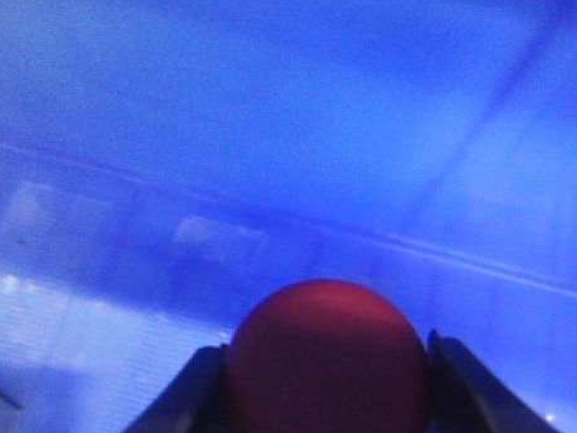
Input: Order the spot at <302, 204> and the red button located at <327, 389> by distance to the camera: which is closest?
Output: the red button located at <327, 389>
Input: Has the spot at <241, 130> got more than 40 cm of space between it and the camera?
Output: no
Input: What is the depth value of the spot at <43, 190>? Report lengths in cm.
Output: 21 cm
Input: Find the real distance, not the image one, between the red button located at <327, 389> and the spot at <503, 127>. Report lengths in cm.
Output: 8 cm
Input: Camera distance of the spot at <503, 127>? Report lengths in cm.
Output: 14 cm
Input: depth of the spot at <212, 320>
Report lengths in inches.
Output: 8 in
